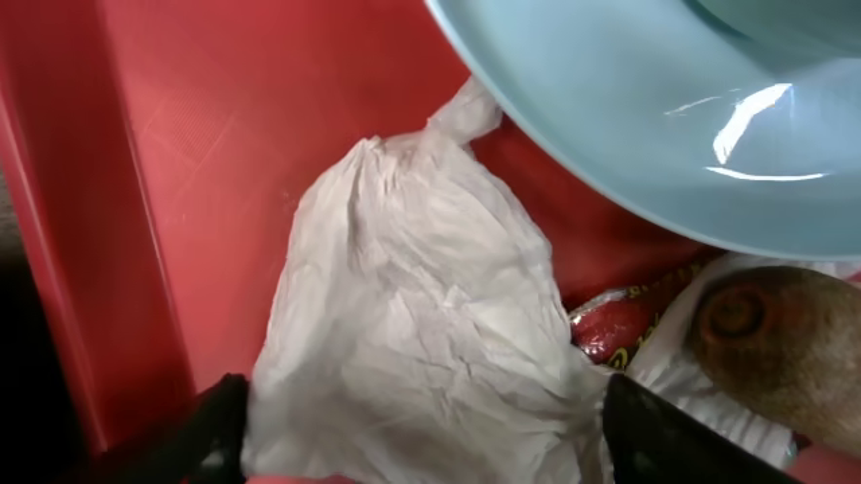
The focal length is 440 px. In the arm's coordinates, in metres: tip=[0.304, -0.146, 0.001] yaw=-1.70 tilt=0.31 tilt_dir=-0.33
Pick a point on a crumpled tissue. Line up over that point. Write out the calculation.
Crumpled tissue: at (405, 338)
Where the gripper would land: (426, 397)
Error right in the picture ≈ -0.004 m
Error up in the picture ≈ 0.016 m
Picture right, in the arm's axes = (cos(yaw), sin(yaw)) = (cos(-1.70), sin(-1.70)) = (-0.129, -0.992)
Picture up, in the arm's axes = (-sin(yaw), cos(yaw)) = (0.992, -0.129)
Move = error right × picture right + error up × picture up = -0.004 × (-0.129, -0.992) + 0.016 × (0.992, -0.129) = (0.016, 0.002) m
Goal = tip + move = (0.304, -0.146) + (0.016, 0.002) = (0.320, -0.144) m
Distance to move = √(0.016² + 0.002²) = 0.016 m
Lined up already (within 0.02 m)? 0.016 < 0.02, so yes
